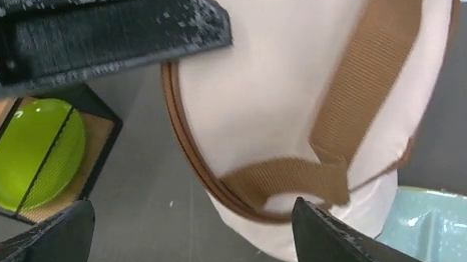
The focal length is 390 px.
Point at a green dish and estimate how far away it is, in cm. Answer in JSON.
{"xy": [32, 153], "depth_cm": 47.9}
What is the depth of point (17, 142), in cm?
49.4
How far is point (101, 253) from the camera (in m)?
0.45
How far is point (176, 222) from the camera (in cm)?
44.0
